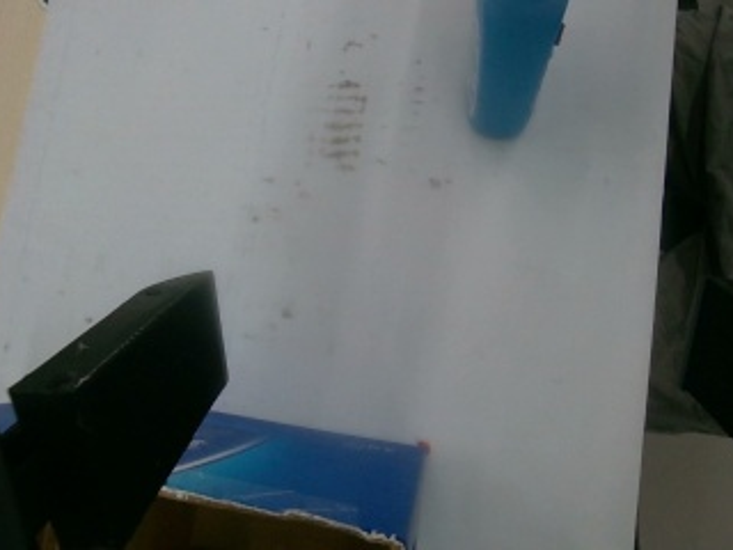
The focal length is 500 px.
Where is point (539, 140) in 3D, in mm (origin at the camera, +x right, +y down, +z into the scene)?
(128, -99, 358)

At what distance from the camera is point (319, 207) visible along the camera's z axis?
376 mm

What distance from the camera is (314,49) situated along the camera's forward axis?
394 millimetres

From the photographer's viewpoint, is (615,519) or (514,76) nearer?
(514,76)

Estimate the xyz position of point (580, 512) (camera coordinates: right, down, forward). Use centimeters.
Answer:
(14.3, 15.9, 32.2)

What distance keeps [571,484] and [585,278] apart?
5.54 inches

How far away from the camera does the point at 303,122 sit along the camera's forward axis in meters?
0.387

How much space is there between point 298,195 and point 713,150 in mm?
394

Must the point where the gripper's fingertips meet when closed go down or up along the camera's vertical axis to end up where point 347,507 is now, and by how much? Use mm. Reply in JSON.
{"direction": "down", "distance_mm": 89}

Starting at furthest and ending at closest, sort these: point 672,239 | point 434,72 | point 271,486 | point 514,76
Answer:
point 672,239
point 434,72
point 514,76
point 271,486

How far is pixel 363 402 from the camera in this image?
0.353 meters

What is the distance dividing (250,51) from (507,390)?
1.071 feet

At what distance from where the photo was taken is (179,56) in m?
0.411

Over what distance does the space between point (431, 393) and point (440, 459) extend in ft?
0.149

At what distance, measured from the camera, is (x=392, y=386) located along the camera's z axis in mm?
351

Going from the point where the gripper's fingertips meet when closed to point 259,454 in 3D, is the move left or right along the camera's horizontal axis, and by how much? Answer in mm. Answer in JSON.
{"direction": "left", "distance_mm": 74}

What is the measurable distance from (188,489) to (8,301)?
0.295 metres

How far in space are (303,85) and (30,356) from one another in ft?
0.966

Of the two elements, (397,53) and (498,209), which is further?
(397,53)

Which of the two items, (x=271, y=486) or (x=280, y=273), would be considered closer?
(x=271, y=486)

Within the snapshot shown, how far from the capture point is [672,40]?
0.353 metres

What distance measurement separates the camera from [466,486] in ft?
1.099

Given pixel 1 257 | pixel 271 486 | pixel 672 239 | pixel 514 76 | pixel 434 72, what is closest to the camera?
pixel 271 486

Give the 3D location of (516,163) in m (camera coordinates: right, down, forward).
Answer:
(0.110, -0.082, 0.358)

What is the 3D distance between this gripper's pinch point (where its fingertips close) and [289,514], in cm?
12.6

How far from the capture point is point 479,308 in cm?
34.9

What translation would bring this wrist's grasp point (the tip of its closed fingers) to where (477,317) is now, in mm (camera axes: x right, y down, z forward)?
(61, 22, 236)
